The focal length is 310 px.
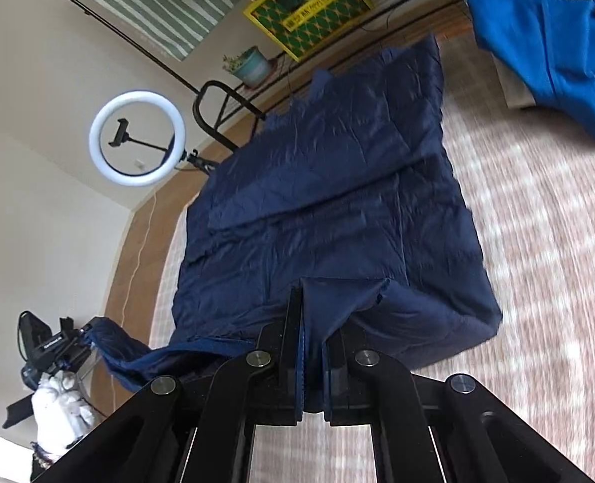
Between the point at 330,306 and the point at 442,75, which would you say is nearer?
the point at 330,306

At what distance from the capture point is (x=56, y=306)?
210.4 centimetres

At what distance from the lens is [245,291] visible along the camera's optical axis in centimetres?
42.9

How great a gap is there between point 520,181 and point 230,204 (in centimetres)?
45.7

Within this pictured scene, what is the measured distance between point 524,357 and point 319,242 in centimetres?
25.0

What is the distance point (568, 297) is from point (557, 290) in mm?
12

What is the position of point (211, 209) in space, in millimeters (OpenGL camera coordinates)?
(-179, 64, -621)

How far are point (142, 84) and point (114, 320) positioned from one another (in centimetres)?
173.1

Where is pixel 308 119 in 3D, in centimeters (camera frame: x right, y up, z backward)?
(1.7, 21.3, -51.0)

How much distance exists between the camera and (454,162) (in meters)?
0.29

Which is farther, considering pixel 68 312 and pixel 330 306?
pixel 68 312

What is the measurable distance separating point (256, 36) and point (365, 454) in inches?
58.50

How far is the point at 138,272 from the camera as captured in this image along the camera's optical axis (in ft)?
6.54

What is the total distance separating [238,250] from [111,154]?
2316 millimetres

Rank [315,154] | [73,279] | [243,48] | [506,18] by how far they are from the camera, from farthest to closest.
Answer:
[73,279], [243,48], [315,154], [506,18]

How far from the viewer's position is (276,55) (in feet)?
3.69

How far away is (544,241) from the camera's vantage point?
0.20 metres

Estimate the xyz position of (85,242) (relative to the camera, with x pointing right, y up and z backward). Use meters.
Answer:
(-2.055, -0.046, -2.471)

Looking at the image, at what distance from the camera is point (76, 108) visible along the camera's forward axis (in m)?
1.69

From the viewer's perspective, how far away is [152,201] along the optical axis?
2.46 m

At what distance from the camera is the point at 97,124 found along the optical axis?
0.56m

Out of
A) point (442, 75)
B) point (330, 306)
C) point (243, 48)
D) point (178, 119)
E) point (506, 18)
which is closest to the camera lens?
point (330, 306)
